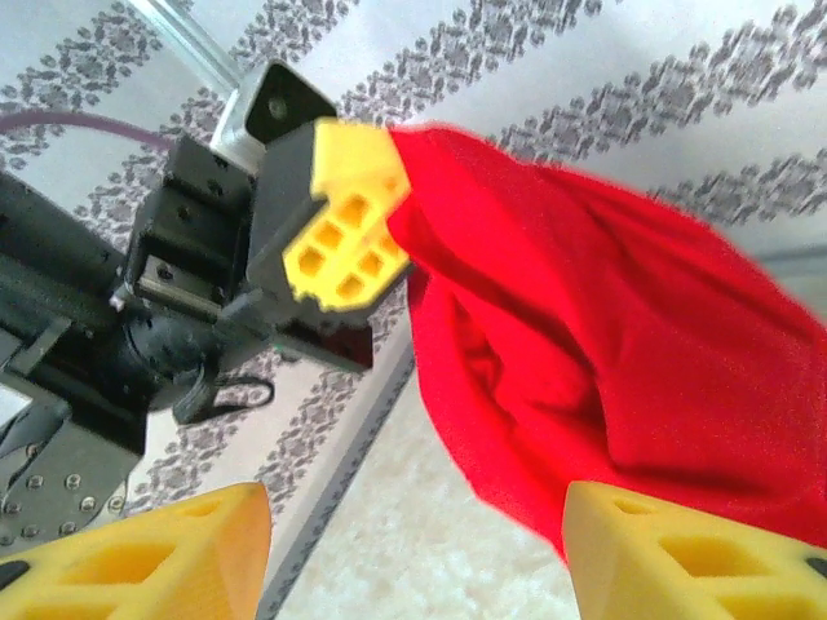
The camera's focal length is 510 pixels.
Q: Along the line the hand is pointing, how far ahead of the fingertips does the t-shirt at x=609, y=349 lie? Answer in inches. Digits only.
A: 2.6
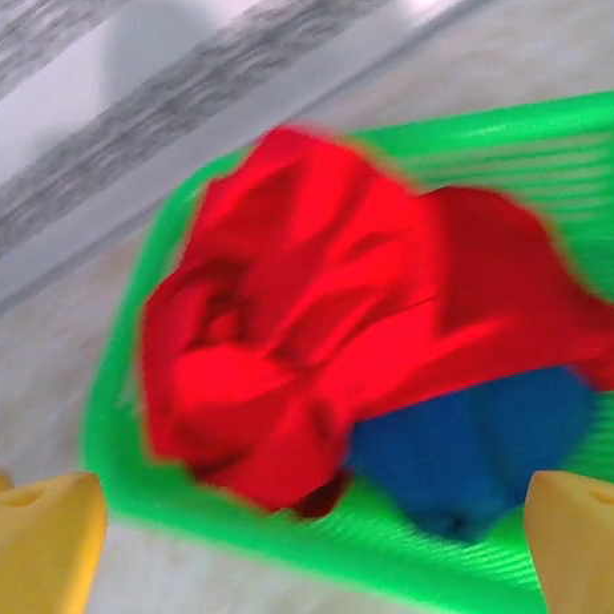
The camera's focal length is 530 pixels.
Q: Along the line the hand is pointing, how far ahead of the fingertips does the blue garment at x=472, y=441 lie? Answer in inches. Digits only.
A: 5.2
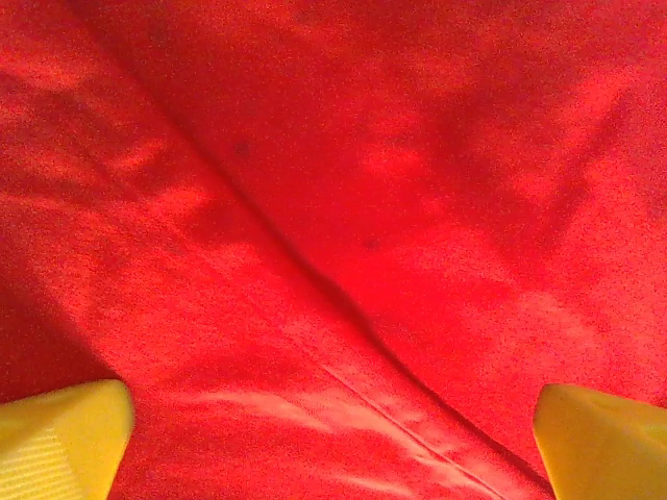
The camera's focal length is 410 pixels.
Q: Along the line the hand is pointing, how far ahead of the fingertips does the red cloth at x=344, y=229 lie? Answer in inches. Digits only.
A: 0.9
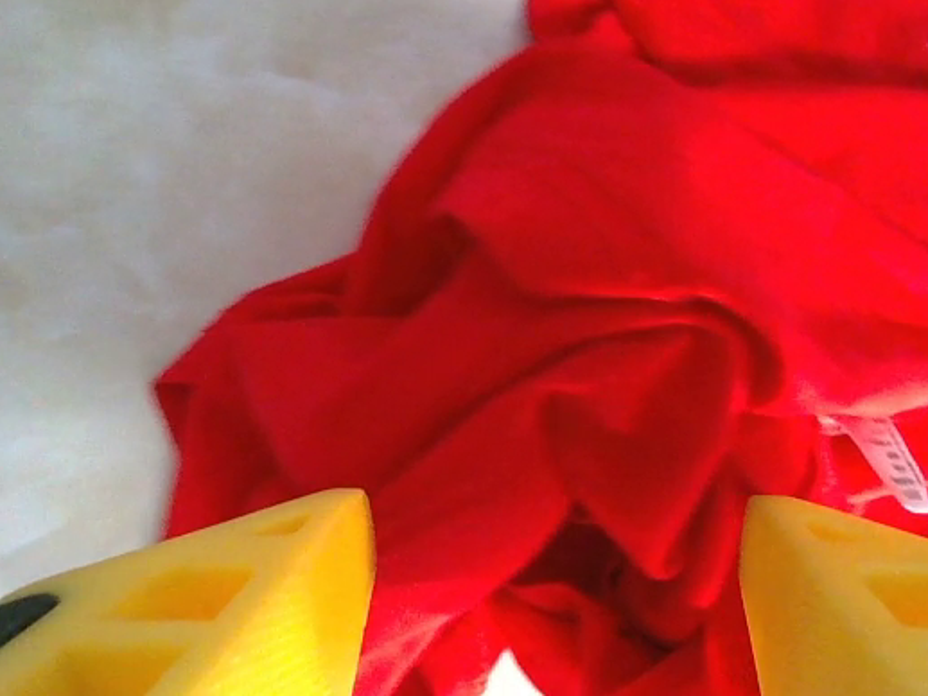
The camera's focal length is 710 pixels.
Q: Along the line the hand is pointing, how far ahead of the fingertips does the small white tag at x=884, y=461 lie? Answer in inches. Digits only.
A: 2.6
